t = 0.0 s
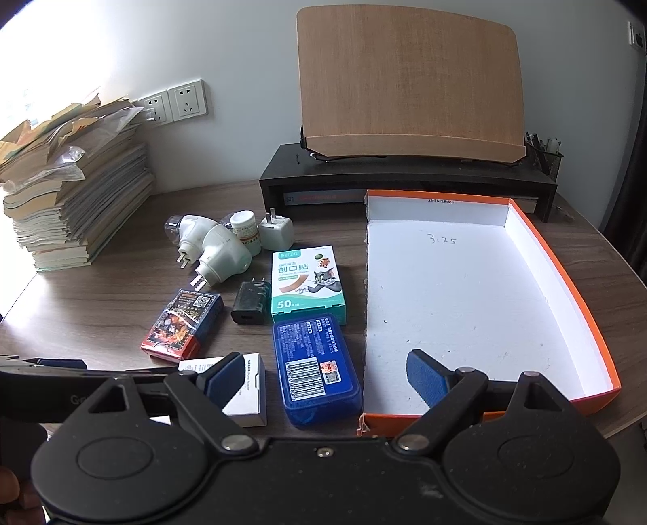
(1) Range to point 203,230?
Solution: 15.0 inches
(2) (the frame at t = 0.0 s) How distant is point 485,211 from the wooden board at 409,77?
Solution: 9.6 inches
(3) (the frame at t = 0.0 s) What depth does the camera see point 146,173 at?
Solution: 23.2 inches
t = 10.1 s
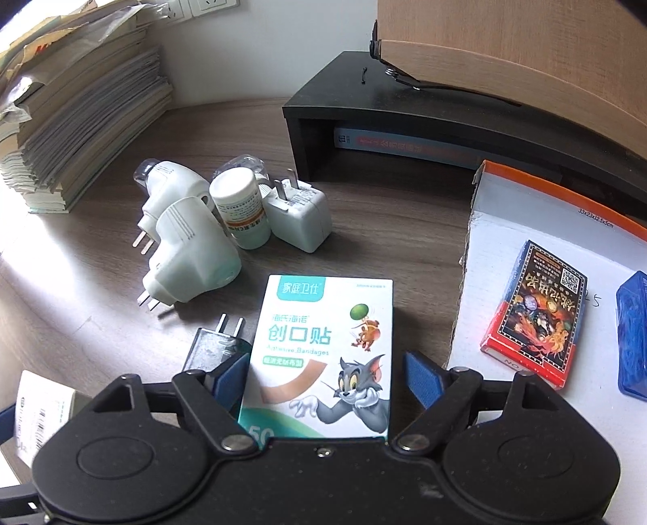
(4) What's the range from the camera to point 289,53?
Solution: 13.2 inches
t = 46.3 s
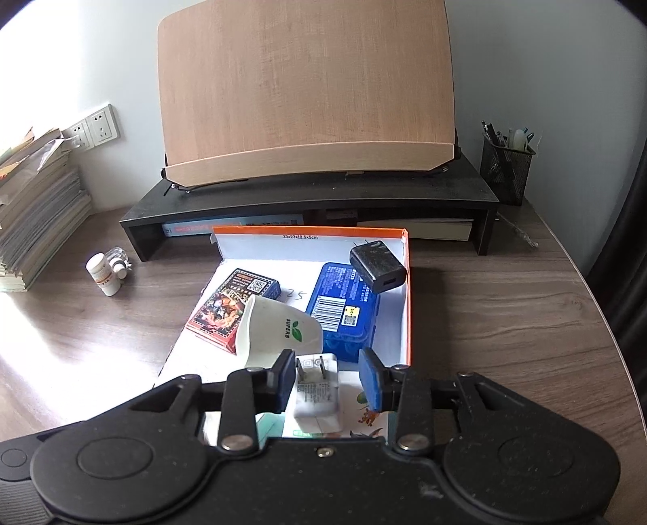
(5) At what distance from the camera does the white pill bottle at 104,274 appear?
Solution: 13.0 inches
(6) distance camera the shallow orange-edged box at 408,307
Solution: 9.0 inches
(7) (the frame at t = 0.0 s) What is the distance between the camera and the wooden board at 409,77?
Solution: 15.0 inches
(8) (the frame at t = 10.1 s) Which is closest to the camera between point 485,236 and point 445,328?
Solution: Point 445,328
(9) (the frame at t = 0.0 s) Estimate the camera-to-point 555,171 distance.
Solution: 18.8 inches
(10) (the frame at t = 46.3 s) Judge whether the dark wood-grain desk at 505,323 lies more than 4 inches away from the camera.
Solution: Yes
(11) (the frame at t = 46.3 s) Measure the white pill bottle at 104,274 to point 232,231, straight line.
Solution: 7.8 inches
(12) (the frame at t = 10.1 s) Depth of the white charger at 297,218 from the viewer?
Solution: 7.3 inches
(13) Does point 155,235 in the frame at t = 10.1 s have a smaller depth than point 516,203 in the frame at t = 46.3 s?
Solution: Yes
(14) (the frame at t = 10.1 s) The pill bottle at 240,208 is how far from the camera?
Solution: 7.3 inches
